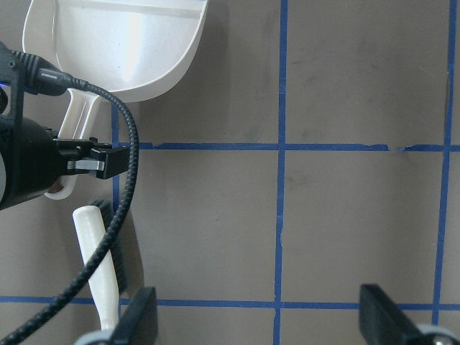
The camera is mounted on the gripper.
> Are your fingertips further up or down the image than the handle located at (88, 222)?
down
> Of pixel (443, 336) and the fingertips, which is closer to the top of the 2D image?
the fingertips
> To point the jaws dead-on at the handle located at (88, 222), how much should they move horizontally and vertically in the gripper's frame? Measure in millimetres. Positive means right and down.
-204, 36
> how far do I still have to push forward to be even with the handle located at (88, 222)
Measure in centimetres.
27.7
